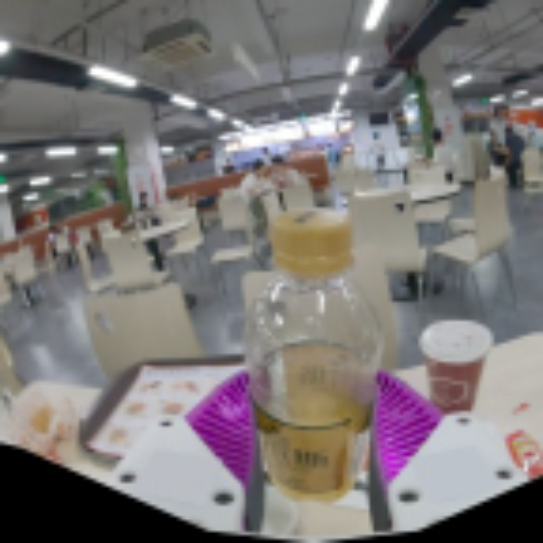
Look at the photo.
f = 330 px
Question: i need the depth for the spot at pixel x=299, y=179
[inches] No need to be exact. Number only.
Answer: 180

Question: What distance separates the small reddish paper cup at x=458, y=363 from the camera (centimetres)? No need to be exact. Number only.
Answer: 31

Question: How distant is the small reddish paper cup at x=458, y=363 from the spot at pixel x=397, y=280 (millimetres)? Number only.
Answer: 2458

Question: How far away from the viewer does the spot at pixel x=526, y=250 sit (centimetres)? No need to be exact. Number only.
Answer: 248

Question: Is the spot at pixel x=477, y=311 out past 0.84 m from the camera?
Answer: yes

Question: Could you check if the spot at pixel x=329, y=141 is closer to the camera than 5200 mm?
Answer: no

